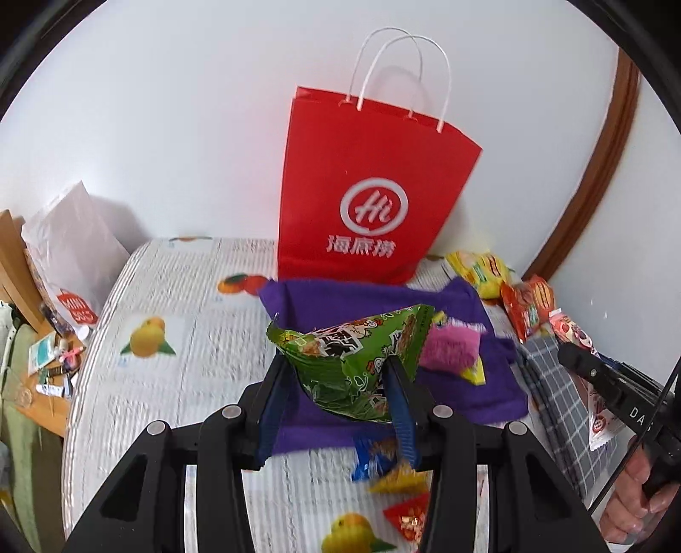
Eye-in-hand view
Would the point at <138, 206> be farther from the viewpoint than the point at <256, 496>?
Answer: yes
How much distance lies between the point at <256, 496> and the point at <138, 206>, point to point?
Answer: About 49.2 centimeters apart.
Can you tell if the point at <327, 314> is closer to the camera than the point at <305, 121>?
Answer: no
